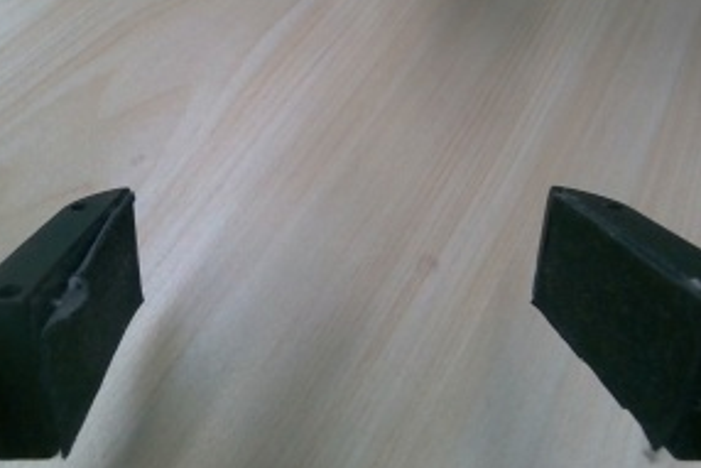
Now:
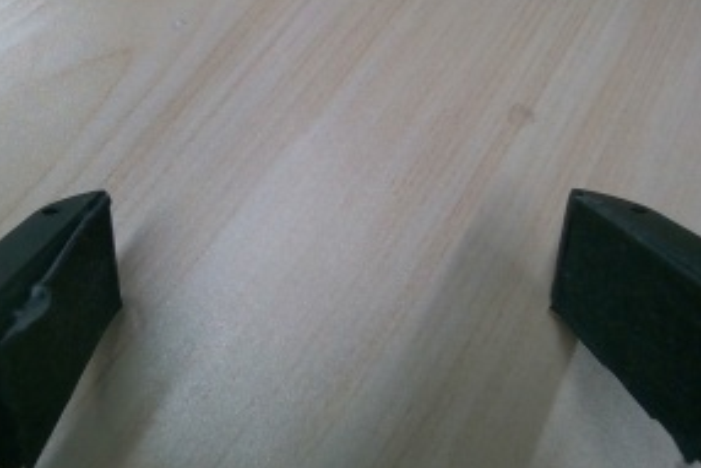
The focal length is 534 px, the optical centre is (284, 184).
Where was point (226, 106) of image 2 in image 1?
[177, 245]
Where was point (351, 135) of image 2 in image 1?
[284, 279]
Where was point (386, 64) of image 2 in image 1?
[318, 209]
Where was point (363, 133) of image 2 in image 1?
[295, 277]
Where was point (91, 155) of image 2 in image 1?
hidden
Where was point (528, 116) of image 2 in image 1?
[433, 265]
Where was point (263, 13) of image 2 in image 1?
[214, 150]
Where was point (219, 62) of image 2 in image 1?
[172, 199]
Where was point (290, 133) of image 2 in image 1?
[231, 275]
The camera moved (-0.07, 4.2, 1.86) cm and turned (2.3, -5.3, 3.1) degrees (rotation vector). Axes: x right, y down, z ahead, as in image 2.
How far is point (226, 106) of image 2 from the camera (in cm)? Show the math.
In image 1: (177, 245)
Lens distortion: small
Without the rotation = (177, 245) rotated by (-2.3, 5.3, -3.1) degrees = (231, 270)
Disparity in y = 270 − 106 = 164 px
Pixels from centre = 270 − 184 = 86 px
Depth = (focal length × move down − pixels from centre × move ahead) ÷ disparity = (534 × 4.2 − 86 × 1.86) ÷ 164 = (2242.8 − 159.96) ÷ 164 = 2082.84 ÷ 164 = 12.7 cm
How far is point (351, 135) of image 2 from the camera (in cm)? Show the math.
In image 1: (284, 279)
Lens distortion: small
Without the rotation = (284, 279) rotated by (-2.3, 5.3, -3.1) degrees = (340, 300)
Disparity in y = 300 − 135 = 165 px
Pixels from centre = 300 − 184 = 116 px
Depth = (focal length × move down − pixels from centre × move ahead) ÷ disparity = (534 × 4.2 − 116 × 1.86) ÷ 165 = (2242.8 − 215.76) ÷ 165 = 2027.04 ÷ 165 = 12.3 cm
